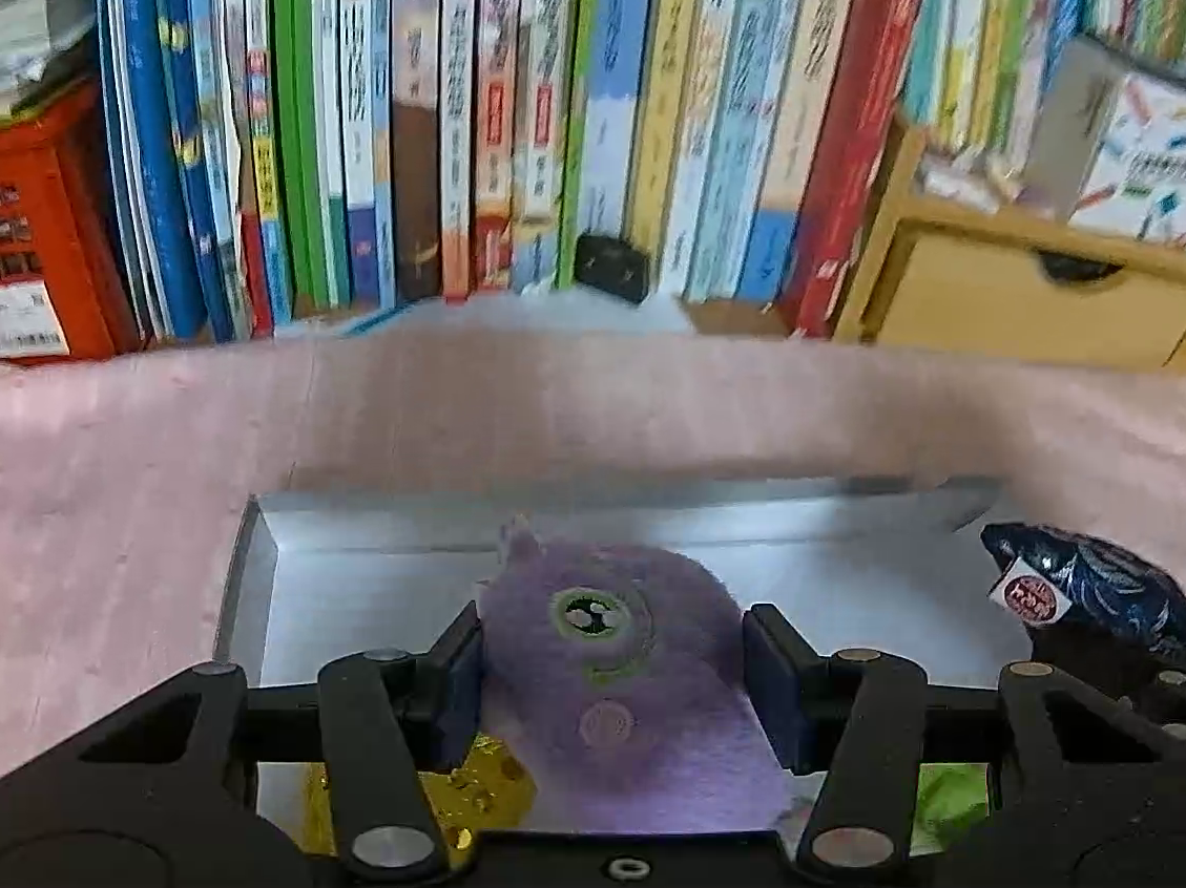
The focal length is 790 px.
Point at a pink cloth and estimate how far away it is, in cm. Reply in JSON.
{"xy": [34, 582], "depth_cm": 23.5}
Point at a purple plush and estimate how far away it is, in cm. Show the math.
Position in the image: (611, 648)
Edge pixels: (487, 686), (740, 672)
Size in the image = √((740 − 487)² + (686 − 672)²) = 253 px
Real size ≈ 4.2 cm
Distance = focal length × real size ÷ size in the image = 790 × 4.2 ÷ 253 = 13.1 cm
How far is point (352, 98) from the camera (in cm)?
30.5
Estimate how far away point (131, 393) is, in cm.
30.5
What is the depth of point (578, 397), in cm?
35.0
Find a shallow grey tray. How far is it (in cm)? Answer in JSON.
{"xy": [862, 563], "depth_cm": 29.6}
